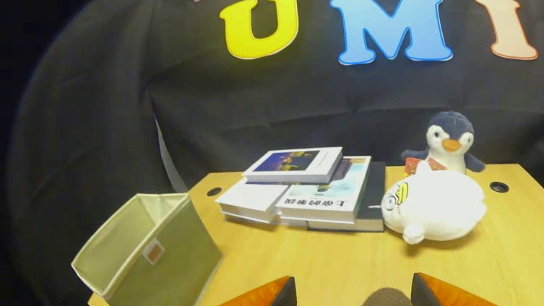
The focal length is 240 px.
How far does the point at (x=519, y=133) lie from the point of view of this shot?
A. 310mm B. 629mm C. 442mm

C

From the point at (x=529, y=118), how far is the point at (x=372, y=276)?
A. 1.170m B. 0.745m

B

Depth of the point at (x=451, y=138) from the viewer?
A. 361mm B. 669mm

A

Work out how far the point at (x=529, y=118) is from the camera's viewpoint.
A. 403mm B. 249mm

A

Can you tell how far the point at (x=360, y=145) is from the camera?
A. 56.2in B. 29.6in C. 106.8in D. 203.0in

B

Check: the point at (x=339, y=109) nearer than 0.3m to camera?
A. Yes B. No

B

